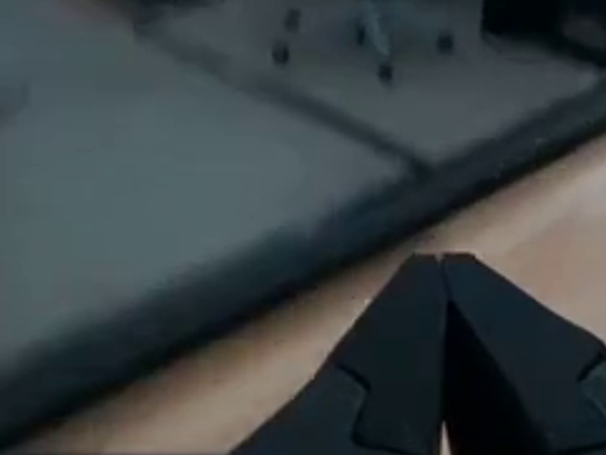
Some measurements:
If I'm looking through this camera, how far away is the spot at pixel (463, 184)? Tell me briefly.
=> Roughly 0.44 m from the viewpoint.
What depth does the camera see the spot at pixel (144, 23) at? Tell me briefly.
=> Maybe 3.39 m.
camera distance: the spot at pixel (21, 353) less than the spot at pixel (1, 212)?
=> yes
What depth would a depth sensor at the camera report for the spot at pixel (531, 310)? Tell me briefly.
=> About 0.09 m.
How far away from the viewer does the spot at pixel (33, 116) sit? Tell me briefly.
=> 2.62 m.
